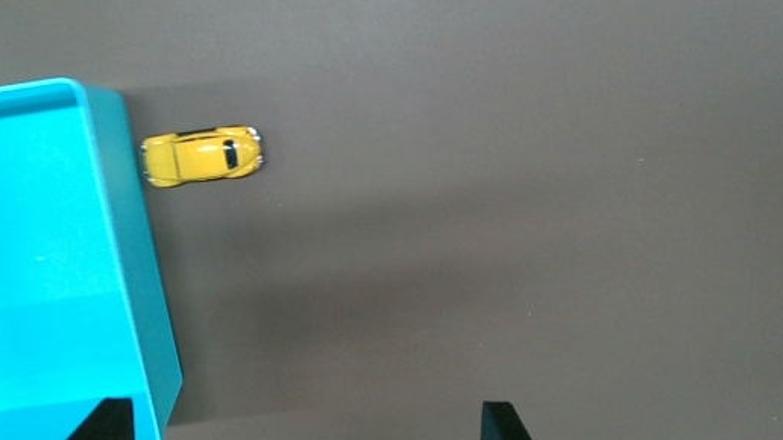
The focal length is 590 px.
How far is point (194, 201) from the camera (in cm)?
54.8
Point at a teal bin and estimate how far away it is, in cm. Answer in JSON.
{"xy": [14, 310], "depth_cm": 56.2}
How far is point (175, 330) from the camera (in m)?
0.572
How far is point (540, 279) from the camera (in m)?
0.562
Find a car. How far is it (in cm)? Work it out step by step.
Pixel: (226, 152)
Endpoints: (144, 163), (261, 148)
Size in pixels = √((261 - 144)² + (163 - 148)²) = 118 px
Real size ≈ 10.4 cm
Distance = focal length × real size / size in pixels = 590 × 10.4 / 118 = 52.0 cm
